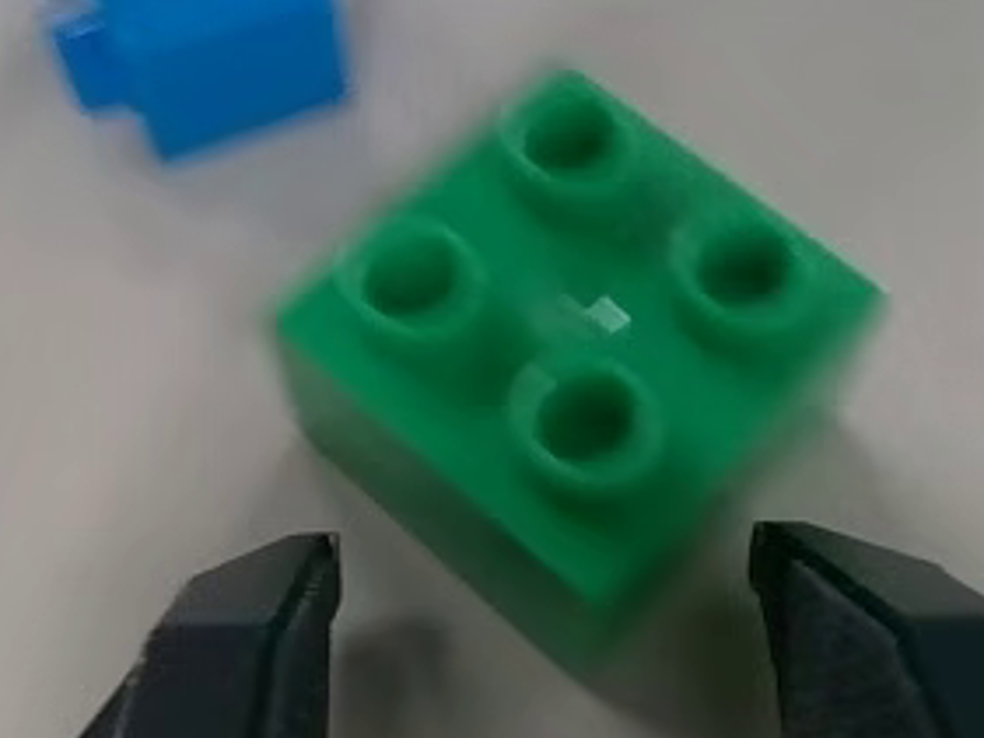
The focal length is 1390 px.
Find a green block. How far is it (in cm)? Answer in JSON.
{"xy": [565, 341], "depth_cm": 9.3}
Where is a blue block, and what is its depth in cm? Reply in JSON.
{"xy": [201, 26], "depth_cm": 11.3}
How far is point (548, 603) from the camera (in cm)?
9.4
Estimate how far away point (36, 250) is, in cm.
11.9
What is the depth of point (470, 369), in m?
0.092
